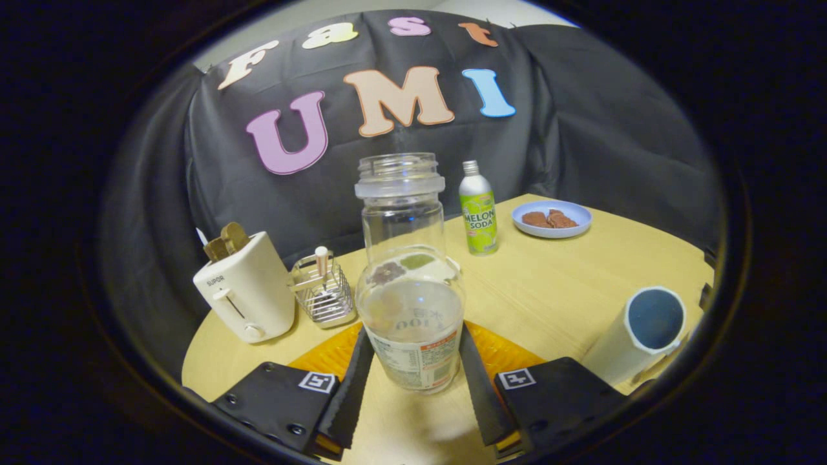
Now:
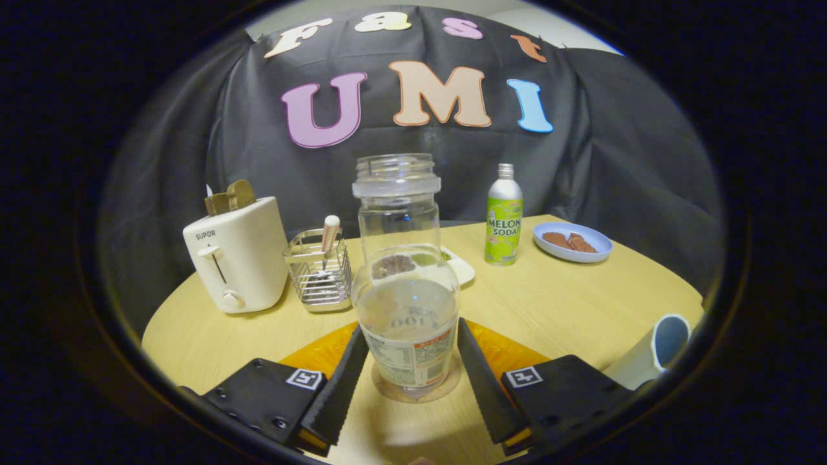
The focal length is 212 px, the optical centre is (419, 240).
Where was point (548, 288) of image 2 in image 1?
[533, 270]
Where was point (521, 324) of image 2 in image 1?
[510, 309]
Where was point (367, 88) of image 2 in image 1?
[328, 106]
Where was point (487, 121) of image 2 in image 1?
[450, 116]
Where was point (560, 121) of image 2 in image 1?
[521, 101]
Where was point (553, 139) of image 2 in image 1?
[518, 121]
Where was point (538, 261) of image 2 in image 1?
[520, 244]
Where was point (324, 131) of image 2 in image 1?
[295, 155]
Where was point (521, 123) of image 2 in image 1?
[483, 111]
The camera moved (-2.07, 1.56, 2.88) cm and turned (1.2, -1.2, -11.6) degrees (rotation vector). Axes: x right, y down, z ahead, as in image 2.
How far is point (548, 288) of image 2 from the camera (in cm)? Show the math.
In image 1: (533, 270)
Lens distortion: too large to triangulate
Estimated depth ≈ 27.9 cm
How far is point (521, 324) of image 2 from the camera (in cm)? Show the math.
In image 1: (510, 309)
Lens distortion: too large to triangulate
Estimated depth ≈ 21.8 cm
